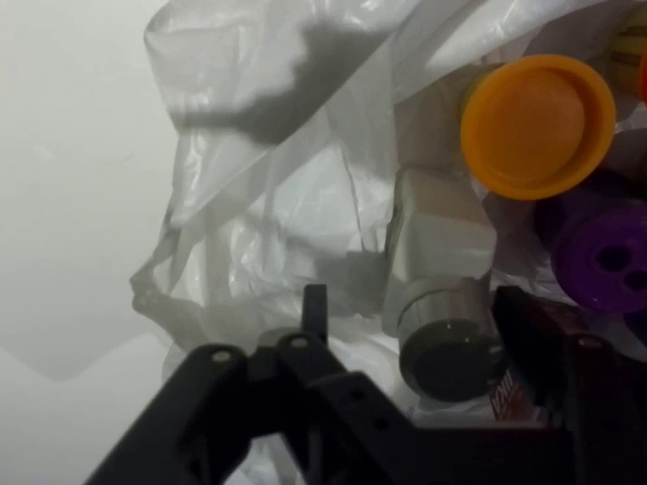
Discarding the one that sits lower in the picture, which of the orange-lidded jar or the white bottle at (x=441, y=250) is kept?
the orange-lidded jar
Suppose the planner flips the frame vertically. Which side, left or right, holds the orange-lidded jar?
right
